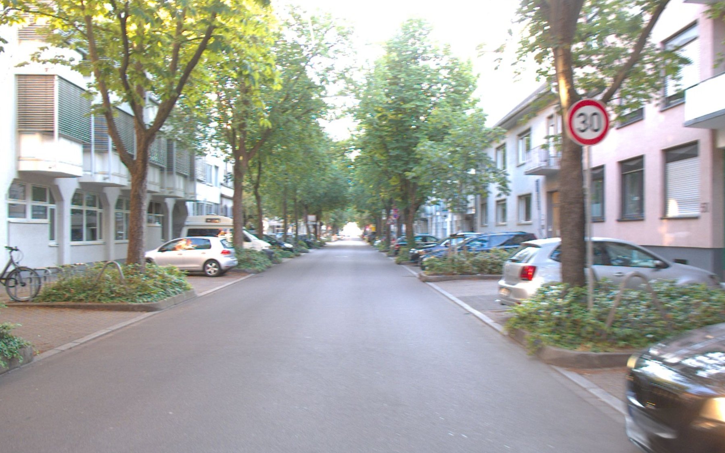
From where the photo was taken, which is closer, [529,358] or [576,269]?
[529,358]

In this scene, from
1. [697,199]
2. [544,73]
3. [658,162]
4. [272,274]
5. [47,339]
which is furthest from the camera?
[272,274]

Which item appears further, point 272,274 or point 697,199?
point 272,274

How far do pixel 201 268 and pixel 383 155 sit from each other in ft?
49.8

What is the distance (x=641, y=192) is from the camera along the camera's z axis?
2100 centimetres

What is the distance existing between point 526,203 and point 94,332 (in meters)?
30.5

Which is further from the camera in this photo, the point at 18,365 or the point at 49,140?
the point at 49,140

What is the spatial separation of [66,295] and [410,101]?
2252 centimetres

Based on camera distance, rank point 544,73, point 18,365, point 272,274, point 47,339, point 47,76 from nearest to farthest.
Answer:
point 18,365 → point 47,339 → point 544,73 → point 47,76 → point 272,274

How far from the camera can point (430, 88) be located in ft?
112

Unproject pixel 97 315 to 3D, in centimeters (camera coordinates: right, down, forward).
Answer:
(-518, 167, 1279)

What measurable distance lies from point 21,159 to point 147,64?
32.4 ft

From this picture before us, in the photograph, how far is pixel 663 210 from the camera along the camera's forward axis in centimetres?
1923

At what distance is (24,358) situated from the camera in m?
7.97

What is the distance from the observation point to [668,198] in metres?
19.1

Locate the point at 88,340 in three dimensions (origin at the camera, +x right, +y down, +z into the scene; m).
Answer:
(-4.20, 1.67, 10.03)

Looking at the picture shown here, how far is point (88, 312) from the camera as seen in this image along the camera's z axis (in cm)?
1335

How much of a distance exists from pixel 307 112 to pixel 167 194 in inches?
379

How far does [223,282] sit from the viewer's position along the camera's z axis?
22.4 metres

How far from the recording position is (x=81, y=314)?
509 inches

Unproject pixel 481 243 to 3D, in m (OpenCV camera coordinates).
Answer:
(4.80, 0.66, 26.35)

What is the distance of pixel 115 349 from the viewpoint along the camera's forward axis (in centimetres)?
929

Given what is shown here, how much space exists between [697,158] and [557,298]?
1081 centimetres
